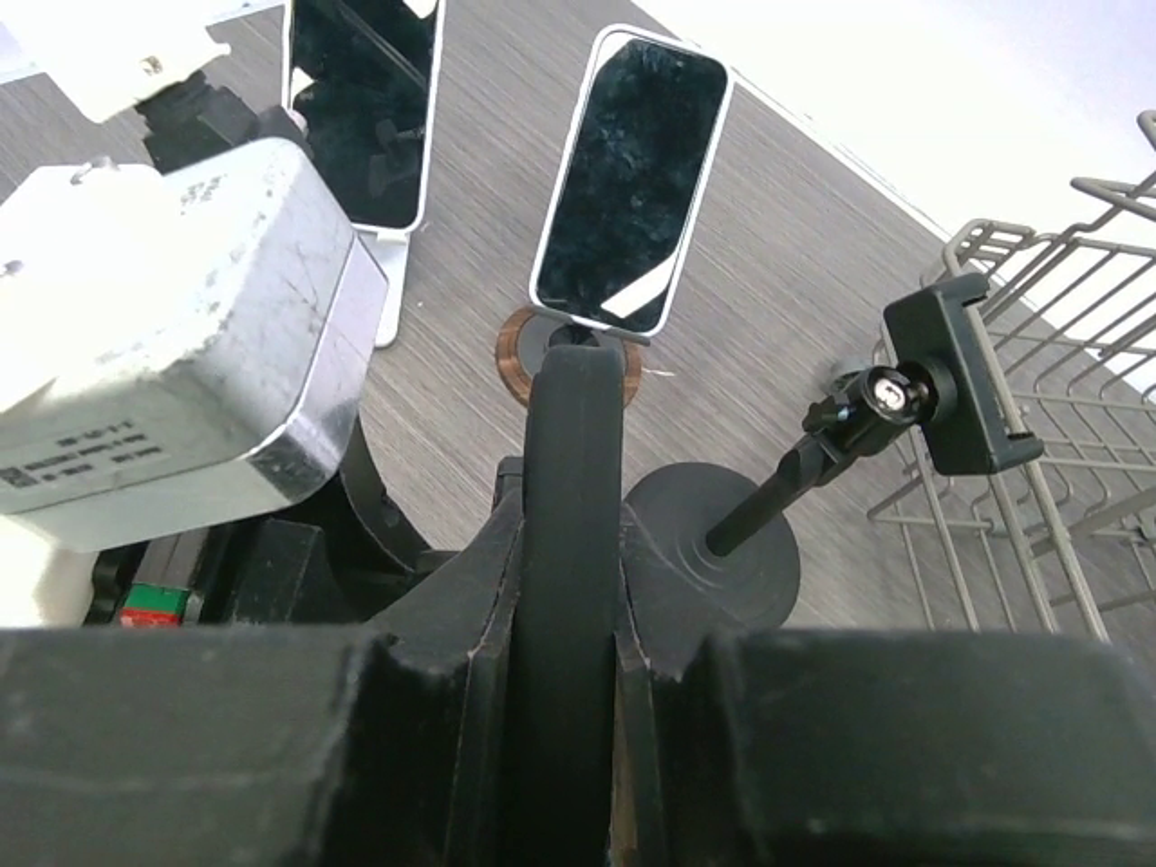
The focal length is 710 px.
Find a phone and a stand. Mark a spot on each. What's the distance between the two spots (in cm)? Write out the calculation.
Phone: at (656, 94), depth ≈ 35.8 cm
Stand: at (528, 333), depth ≈ 44.2 cm
Offset in the image plane ≈ 13.1 cm
Depth offset = 44.2 - 35.8 = 8.4 cm
Straight-line distance = √(offset in the image plane² + depth offset²) = √(13.1² + 8.4²) = 15.6 cm
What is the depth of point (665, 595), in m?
0.091
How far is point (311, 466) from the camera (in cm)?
7.9
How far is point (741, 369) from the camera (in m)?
0.486
